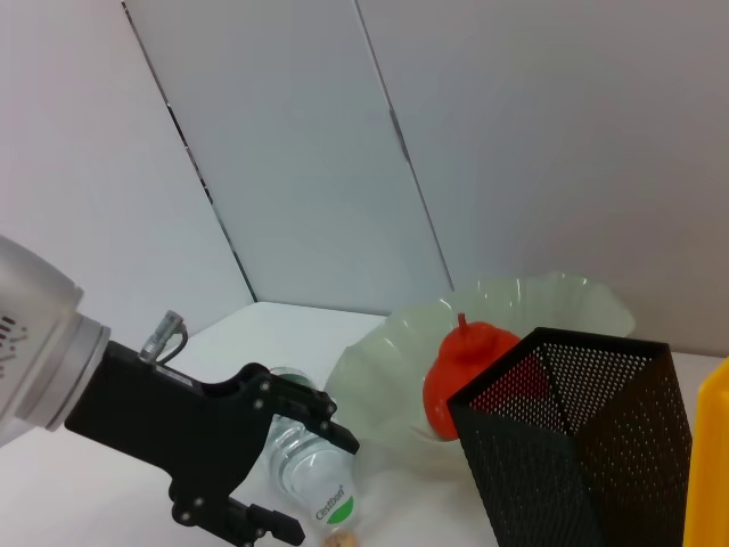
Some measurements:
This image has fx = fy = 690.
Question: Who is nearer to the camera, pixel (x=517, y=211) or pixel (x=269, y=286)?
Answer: pixel (x=517, y=211)

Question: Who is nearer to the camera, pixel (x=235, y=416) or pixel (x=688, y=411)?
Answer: pixel (x=235, y=416)

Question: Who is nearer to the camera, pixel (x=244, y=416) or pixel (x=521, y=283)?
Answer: pixel (x=244, y=416)

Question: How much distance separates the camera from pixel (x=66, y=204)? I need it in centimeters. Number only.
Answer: 82.7

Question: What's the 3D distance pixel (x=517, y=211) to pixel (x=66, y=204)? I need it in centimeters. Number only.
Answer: 55.4

